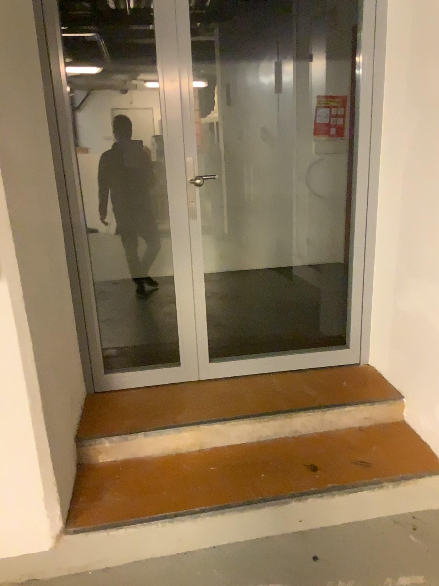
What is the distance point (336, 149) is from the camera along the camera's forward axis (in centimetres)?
457

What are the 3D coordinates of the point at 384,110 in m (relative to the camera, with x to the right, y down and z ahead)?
(0.76, -0.81, 2.23)

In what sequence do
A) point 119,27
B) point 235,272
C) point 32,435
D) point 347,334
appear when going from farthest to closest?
point 235,272
point 119,27
point 347,334
point 32,435

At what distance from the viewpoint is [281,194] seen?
4602 mm

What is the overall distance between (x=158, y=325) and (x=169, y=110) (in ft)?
5.65

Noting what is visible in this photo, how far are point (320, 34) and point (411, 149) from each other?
8.91ft

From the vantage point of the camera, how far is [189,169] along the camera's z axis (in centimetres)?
225

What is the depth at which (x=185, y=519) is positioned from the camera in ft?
6.07

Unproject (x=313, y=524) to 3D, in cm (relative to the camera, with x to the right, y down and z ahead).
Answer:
(38, 95, 193)

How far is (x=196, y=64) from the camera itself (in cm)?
416

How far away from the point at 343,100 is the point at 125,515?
3.97 m

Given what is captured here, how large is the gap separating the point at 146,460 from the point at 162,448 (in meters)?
0.09

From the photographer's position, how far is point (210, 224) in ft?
15.1

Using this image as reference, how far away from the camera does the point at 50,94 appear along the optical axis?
2.12m

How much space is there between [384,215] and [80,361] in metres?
1.64

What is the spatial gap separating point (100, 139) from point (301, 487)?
1773 millimetres

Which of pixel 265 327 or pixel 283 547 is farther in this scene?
pixel 265 327

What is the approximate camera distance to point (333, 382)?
2.51 m

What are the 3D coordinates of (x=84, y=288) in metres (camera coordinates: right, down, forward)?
(-0.65, 0.01, 2.34)

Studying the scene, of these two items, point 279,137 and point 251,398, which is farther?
point 279,137

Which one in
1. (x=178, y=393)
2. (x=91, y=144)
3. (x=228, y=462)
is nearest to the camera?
(x=228, y=462)

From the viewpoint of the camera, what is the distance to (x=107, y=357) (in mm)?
2941

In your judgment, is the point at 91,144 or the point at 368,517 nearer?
the point at 368,517
